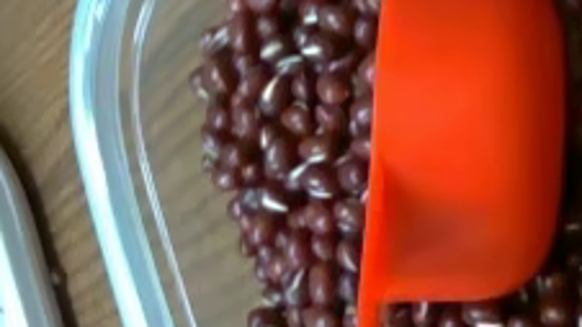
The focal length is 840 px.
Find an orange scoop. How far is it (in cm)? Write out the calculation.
Location: (472, 60)
Endpoints: (373, 169), (560, 183)
Apparent size = √((560 − 373)² + (183 − 169)²) = 188 px
Real size ≈ 2.8 cm
Distance = focal length × real size ÷ apparent size = 840 × 2.8 ÷ 188 = 12.5 cm
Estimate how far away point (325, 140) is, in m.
0.153
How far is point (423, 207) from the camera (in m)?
0.121
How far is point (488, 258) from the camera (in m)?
0.125
